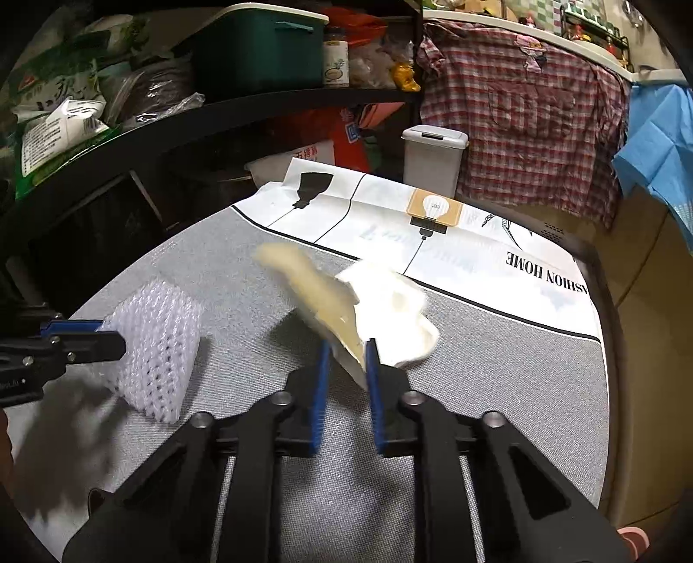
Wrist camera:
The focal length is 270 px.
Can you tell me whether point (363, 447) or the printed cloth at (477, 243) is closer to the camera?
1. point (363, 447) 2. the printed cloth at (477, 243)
1. point (363, 447)

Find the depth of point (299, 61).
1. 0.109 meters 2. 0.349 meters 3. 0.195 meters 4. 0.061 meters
2. 0.349 meters

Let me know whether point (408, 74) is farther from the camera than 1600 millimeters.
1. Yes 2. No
2. No

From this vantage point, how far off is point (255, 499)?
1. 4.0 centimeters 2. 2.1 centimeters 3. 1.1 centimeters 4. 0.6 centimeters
1. 4.0 centimeters

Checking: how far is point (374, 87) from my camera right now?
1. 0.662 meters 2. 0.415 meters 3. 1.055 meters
1. 0.662 meters

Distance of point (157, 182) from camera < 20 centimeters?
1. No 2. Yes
1. No

